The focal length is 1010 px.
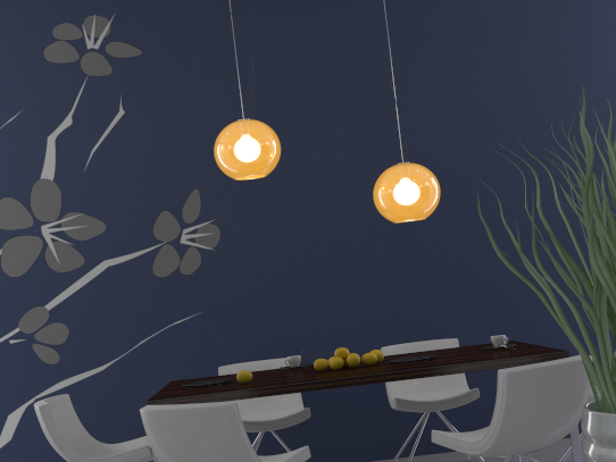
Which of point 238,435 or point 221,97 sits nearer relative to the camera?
point 238,435

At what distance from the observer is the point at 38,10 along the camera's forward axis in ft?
22.9

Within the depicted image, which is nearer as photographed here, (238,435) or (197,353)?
(238,435)

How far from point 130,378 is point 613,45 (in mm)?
4024

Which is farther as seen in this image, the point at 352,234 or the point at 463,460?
the point at 352,234

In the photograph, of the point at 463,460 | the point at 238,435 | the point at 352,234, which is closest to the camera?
the point at 238,435

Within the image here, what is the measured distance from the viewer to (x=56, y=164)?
6911 millimetres

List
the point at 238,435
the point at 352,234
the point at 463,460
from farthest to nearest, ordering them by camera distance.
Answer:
1. the point at 352,234
2. the point at 463,460
3. the point at 238,435

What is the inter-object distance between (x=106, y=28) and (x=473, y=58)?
8.26ft

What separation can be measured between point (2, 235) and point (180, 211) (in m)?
1.22

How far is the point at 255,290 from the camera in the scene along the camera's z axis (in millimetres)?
6901

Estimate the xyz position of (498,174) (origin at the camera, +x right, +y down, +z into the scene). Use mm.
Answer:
(1304, -385, 7006)

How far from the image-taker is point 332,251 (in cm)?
693

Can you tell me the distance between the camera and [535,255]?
2.37ft

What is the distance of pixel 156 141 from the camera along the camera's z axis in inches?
273

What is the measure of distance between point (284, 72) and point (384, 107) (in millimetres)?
726

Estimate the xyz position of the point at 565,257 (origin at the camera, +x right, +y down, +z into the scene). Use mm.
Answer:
(193, 20, 765)

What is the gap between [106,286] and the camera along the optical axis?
687 centimetres

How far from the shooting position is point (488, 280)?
6956 millimetres

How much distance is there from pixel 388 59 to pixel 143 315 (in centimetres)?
242

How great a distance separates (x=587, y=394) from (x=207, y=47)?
3.80 metres

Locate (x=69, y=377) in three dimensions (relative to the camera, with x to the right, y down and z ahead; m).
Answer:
(-1.63, 1.00, 6.82)

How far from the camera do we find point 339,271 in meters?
6.93
